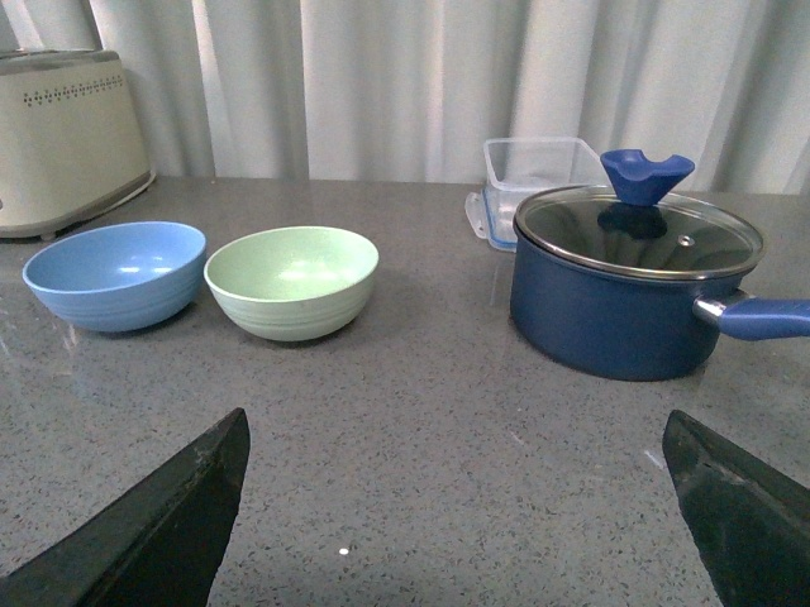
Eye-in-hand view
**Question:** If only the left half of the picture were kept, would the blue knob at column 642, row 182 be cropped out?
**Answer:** Yes.

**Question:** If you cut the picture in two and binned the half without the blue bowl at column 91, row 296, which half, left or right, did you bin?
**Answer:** Right.

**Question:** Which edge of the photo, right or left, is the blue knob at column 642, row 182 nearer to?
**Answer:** Right.

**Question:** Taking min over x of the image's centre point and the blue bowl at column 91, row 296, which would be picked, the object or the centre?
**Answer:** The object.

